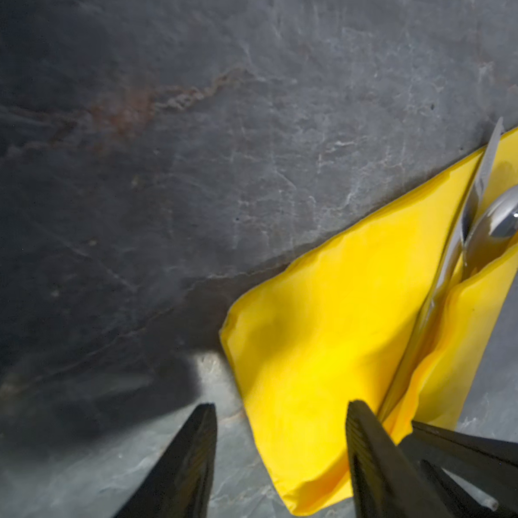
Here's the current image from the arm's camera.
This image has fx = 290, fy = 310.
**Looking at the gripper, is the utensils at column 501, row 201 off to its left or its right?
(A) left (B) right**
(B) right

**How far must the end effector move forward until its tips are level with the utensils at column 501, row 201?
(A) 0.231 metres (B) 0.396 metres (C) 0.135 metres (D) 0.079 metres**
(D) 0.079 metres

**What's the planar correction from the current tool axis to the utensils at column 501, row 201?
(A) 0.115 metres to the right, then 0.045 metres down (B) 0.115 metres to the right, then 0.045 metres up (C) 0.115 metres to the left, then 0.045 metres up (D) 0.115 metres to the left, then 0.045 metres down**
(B) 0.115 metres to the right, then 0.045 metres up

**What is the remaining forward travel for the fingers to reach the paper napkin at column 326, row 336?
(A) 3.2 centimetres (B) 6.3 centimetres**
(A) 3.2 centimetres

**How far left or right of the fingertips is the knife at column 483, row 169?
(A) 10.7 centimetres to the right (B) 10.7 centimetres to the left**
(A) 10.7 centimetres to the right

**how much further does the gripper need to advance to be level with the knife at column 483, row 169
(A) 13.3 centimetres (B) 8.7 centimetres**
(B) 8.7 centimetres

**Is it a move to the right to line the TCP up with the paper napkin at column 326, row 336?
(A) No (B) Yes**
(B) Yes

